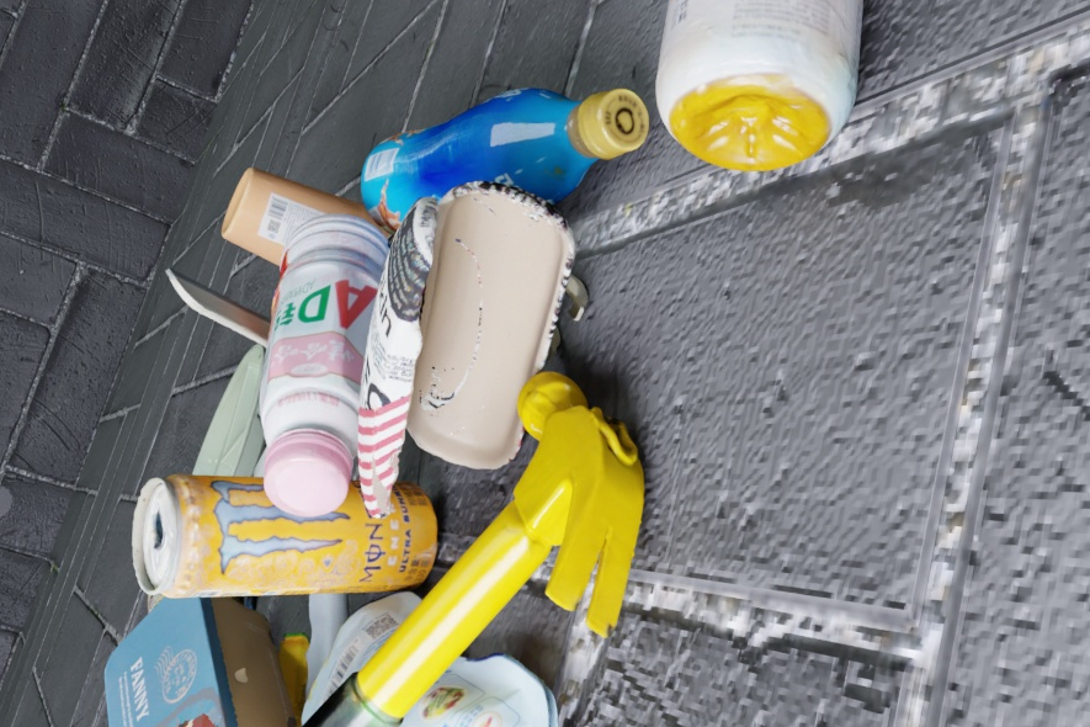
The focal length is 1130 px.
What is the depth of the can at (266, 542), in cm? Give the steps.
Edge pixels: (131, 534), (438, 534)
Physical size ≈ 15.4 cm
Size in the image = 438 - 131 = 307 px
Depth = focal length × physical size / size in the image = 1130 × 15.4 / 307 = 56.7 cm
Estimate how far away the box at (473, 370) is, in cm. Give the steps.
Edge pixels: (471, 181), (385, 514)
Physical size ≈ 14.9 cm
Size in the image = √((471 - 385)² + (514 - 181)²) = 344 px
Depth = focal length × physical size / size in the image = 1130 × 14.9 / 344 = 48.9 cm
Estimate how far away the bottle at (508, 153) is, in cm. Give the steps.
Edge pixels: (359, 176), (650, 129)
Physical size ≈ 16.0 cm
Size in the image = √((650 - 359)² + (176 - 129)²) = 295 px
Depth = focal length × physical size / size in the image = 1130 × 16.0 / 295 = 61.3 cm
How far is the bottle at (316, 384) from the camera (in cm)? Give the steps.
Edge pixels: (338, 214), (293, 515)
Physical size ≈ 16.1 cm
Size in the image = √((338 - 293)² + (515 - 214)²) = 304 px
Depth = focal length × physical size / size in the image = 1130 × 16.1 / 304 = 59.8 cm
